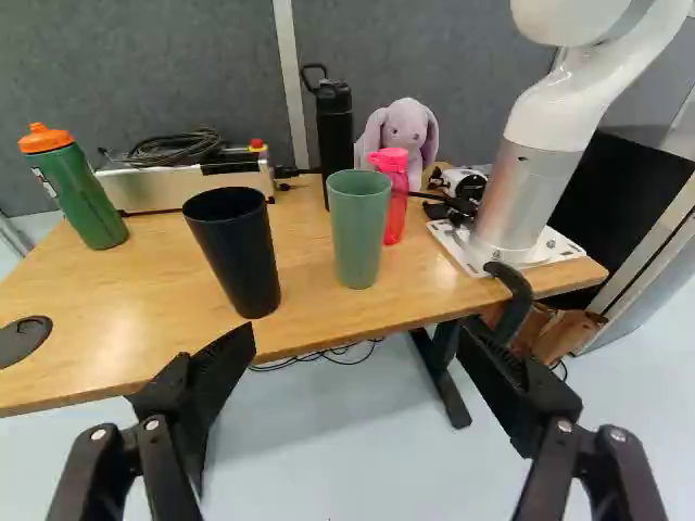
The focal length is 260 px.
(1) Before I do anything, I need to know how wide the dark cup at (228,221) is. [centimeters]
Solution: ~7.8 centimeters
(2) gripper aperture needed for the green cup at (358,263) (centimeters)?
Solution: ~7.0 centimeters
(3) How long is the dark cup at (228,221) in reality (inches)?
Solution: ~7.0 inches
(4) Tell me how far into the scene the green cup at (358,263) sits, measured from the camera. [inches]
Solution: ~15.2 inches
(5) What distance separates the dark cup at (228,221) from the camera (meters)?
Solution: ~0.266 meters
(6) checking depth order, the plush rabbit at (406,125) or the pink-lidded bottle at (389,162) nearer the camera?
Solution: the pink-lidded bottle
